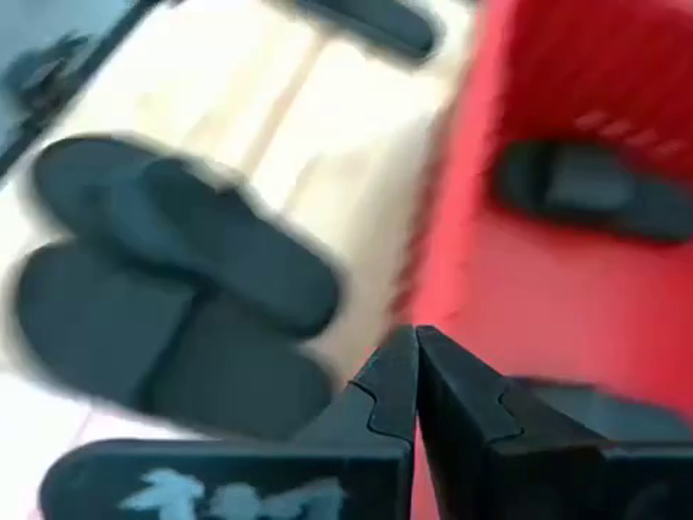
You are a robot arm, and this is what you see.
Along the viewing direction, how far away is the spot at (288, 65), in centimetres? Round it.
53 centimetres.
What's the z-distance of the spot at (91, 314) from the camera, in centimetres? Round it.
Roughly 34 centimetres from the viewpoint.
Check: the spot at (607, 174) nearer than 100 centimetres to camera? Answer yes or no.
yes
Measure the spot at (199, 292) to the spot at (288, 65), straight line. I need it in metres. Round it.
I get 0.29 metres.
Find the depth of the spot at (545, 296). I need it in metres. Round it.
0.48 metres.
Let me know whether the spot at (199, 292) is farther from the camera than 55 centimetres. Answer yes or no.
no
